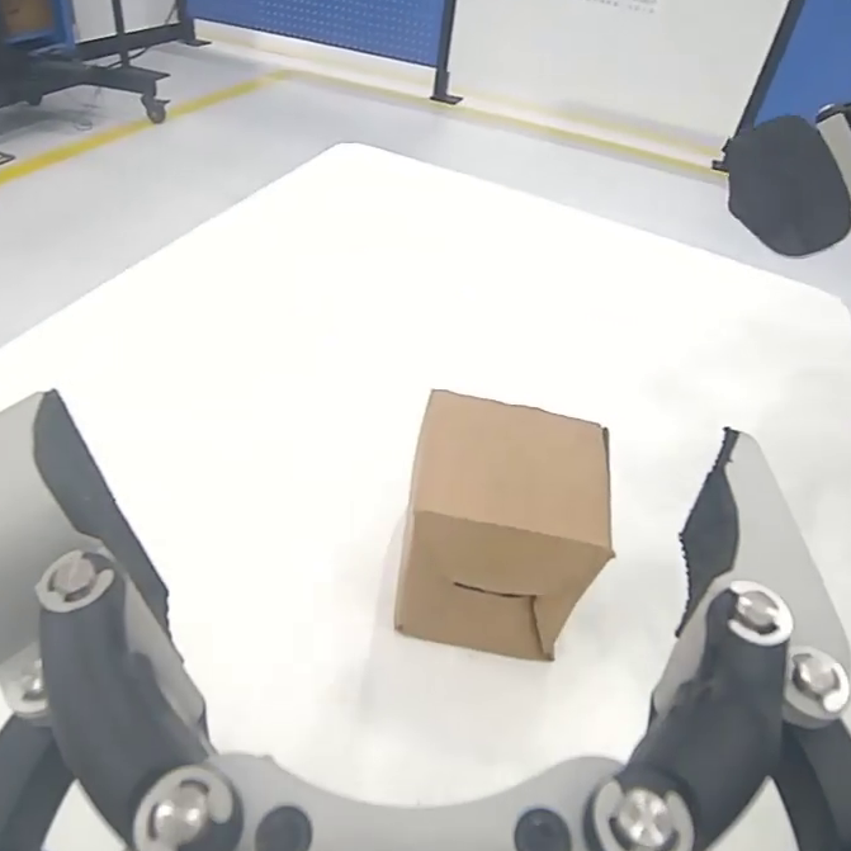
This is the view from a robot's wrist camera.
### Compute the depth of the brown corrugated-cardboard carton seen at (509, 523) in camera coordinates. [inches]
Estimated at 9.0 in.

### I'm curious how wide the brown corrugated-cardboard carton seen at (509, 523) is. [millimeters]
Maybe 78 mm.

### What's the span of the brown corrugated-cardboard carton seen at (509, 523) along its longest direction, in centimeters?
Maybe 11.2 cm.

